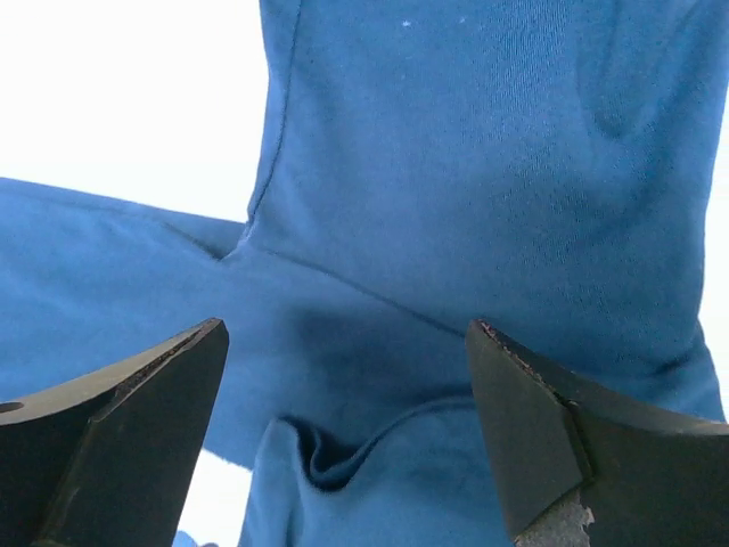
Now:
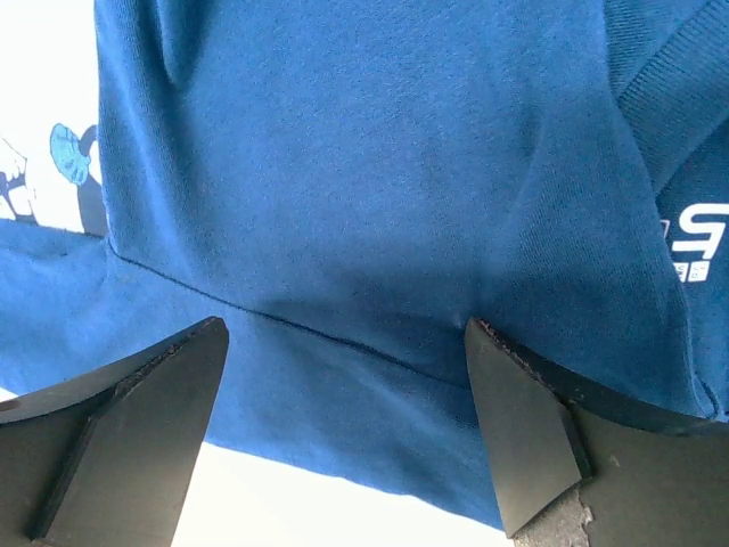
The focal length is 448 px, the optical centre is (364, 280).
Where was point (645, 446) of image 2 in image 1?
on the gripper
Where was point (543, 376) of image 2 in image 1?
on the gripper
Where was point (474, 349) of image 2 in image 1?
on the gripper
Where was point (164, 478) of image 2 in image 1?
on the gripper
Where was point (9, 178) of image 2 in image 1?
out of view
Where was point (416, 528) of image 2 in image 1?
out of view
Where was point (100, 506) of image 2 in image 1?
on the gripper
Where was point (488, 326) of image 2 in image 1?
on the gripper
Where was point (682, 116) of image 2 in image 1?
out of view
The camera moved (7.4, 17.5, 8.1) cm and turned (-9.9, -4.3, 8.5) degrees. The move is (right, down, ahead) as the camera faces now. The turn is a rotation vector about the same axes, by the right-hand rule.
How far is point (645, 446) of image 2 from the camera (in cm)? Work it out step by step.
In image 1: it moves with the camera, so can't triangulate
Depth by eye ≈ 5.6 cm
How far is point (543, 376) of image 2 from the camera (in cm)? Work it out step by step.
In image 1: it moves with the camera, so can't triangulate
Depth by eye ≈ 9.5 cm
